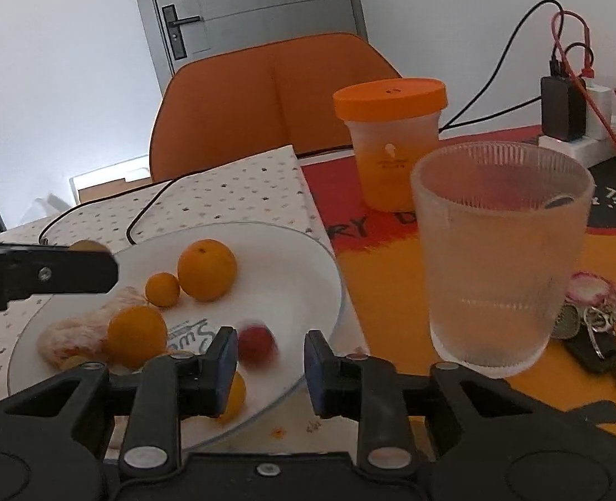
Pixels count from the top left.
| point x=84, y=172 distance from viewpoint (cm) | 160.3 |
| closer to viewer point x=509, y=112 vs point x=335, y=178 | point x=335, y=178 |
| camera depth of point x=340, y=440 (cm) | 16.9 |
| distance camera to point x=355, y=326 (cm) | 22.8 |
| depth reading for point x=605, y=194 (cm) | 31.8 |
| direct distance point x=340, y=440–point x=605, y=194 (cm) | 33.5 |
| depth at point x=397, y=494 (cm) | 5.0 |
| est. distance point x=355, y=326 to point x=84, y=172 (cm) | 173.8 |
